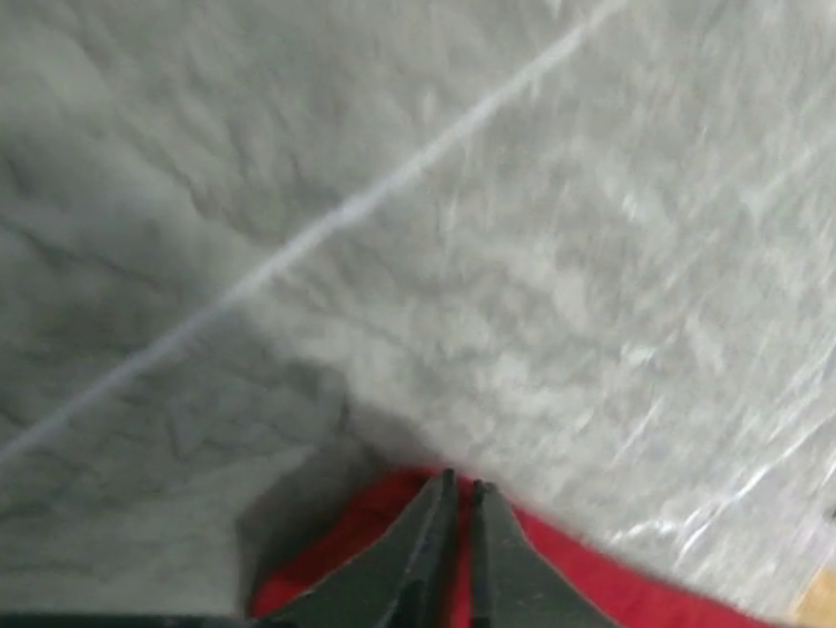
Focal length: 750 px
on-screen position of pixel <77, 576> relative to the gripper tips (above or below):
below
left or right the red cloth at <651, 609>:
right
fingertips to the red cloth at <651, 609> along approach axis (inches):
1.3
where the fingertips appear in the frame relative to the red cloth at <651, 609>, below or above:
above
